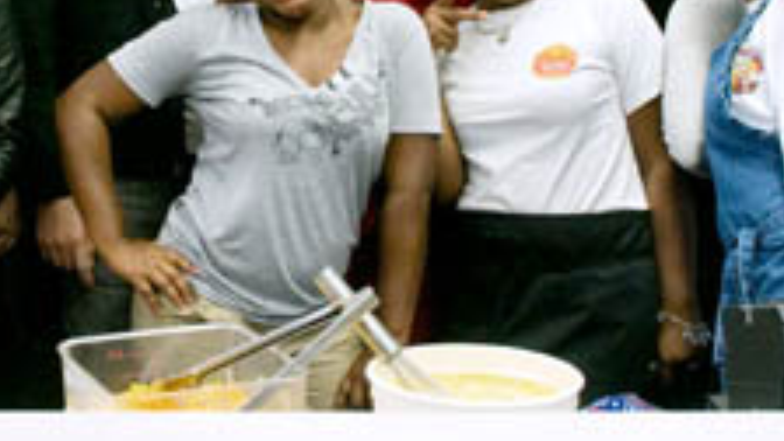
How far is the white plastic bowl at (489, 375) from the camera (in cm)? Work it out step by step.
Opposite edges: (367, 378), (584, 379)
Physical size ≈ 23.5 cm
Size in pixels = sqrt((584 - 367)^2 + (379 - 378)^2) = 217 px
Focal length ≈ 1430 px
Distance from the camera = focal length * physical size / size in pixels = 1430 * 23.5 / 217 = 154.9 cm
